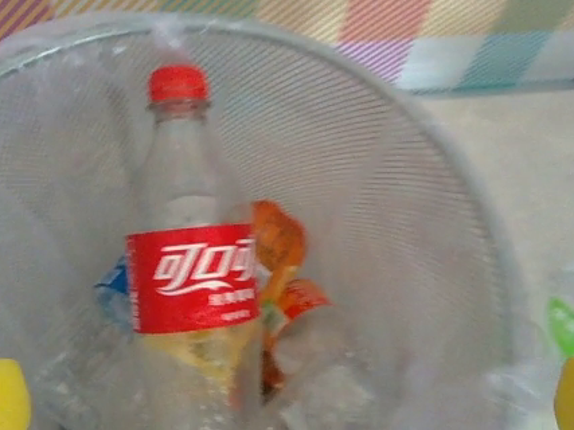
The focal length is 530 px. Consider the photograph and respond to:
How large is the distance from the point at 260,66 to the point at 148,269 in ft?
0.379

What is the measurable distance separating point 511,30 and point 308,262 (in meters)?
0.389

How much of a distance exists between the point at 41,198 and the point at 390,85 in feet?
0.621

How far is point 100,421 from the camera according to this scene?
30.3 centimetres

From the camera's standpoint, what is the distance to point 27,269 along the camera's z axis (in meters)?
0.285

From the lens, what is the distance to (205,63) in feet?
0.866

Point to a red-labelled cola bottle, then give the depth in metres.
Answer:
[191,280], 0.233 metres

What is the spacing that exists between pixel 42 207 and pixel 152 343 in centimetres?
10.0

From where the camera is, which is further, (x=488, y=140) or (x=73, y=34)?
(x=488, y=140)

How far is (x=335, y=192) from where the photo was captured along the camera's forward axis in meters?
0.304

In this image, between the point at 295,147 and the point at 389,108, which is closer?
the point at 389,108

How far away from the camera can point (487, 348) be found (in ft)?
0.699

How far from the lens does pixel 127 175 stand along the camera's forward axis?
311 millimetres

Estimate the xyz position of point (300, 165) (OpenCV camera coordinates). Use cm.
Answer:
(0.8, -2.9, 30.7)

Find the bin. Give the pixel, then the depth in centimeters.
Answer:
[416, 172], 25.5 centimeters

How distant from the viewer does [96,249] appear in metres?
0.338

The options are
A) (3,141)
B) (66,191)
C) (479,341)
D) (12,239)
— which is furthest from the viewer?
(66,191)

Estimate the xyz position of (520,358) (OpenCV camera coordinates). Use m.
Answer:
(0.087, 0.053, 0.199)

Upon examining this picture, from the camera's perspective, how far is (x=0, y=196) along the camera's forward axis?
0.253m
